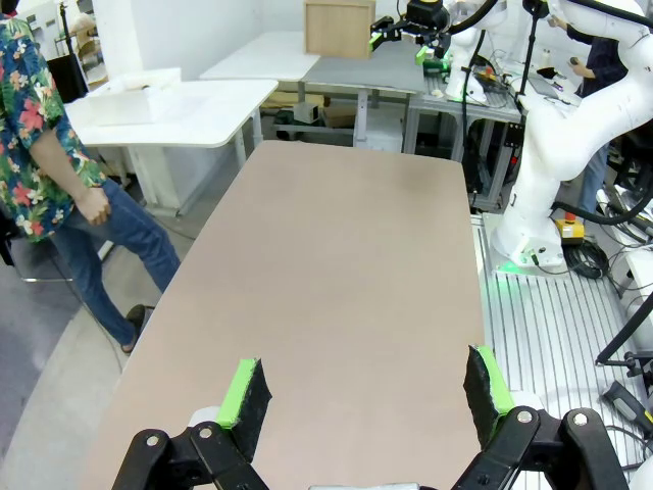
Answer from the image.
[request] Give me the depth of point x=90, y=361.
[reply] The depth is 59.9 inches.
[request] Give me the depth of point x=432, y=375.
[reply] The depth is 22.0 inches.
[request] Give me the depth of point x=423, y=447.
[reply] The depth is 18.6 inches.
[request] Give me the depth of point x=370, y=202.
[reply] The depth is 34.2 inches.
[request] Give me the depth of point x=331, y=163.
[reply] The depth is 39.2 inches.
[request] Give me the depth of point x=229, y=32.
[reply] The depth is 95.9 inches.
